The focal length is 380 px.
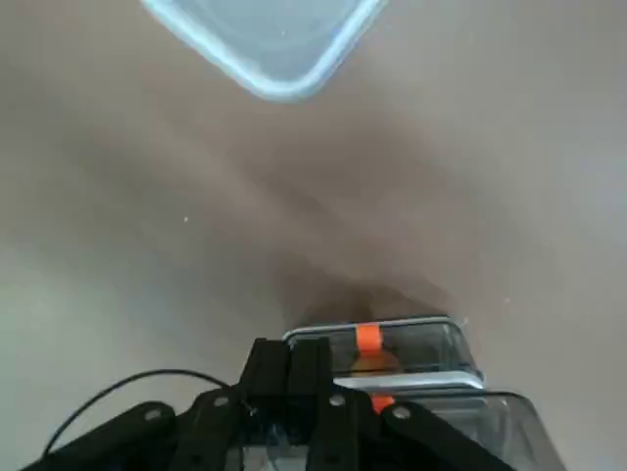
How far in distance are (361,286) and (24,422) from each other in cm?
36.8

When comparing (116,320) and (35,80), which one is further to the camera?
(116,320)

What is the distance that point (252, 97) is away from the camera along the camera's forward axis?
20.6 centimetres

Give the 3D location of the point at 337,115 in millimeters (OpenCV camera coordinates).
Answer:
(11, -68, 207)

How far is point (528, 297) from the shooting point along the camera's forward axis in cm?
25.6

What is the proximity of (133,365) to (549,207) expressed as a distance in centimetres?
33.4

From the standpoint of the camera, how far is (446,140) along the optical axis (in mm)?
209

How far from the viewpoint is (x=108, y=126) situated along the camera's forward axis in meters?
0.220

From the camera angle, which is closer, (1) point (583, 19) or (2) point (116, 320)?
(1) point (583, 19)

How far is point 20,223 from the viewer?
0.845 ft

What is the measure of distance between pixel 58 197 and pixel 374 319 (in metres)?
0.230

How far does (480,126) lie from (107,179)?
22.4 cm

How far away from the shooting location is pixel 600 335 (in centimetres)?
26.7

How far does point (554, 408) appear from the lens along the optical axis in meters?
0.308

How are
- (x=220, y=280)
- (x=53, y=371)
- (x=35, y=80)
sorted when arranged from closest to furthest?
(x=35, y=80)
(x=220, y=280)
(x=53, y=371)

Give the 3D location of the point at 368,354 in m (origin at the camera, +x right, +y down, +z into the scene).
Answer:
(0.034, 0.074, 0.244)

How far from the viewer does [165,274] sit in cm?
27.0
